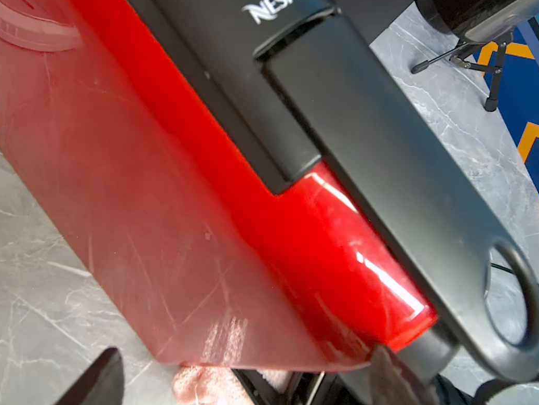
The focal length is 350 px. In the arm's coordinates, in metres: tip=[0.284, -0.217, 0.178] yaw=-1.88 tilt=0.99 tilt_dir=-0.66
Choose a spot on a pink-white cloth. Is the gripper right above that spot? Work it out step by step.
Pink-white cloth: pixel (220, 395)
Going straight down, the gripper lands at: (132, 350)
Offset right in the picture ≈ 0.060 m
Offset up in the picture ≈ -0.027 m
Picture right, in the arm's axes = (cos(yaw), sin(yaw)) = (cos(-1.88), sin(-1.88)) = (-0.304, -0.953)
Picture up, in the arm's axes = (-sin(yaw), cos(yaw)) = (0.953, -0.304)
Move = offset right × picture right + offset up × picture up = 0.060 × (-0.304, -0.953) + (-0.027) × (0.953, -0.304) = (-0.044, -0.049) m
Goal = tip + move = (0.284, -0.217) + (-0.044, -0.049) = (0.240, -0.266) m
Distance to move = √((-0.044)² + (-0.049)²) = 0.066 m
Lined up (within 0.02 m)? 0.066 ≥ 0.02, so no
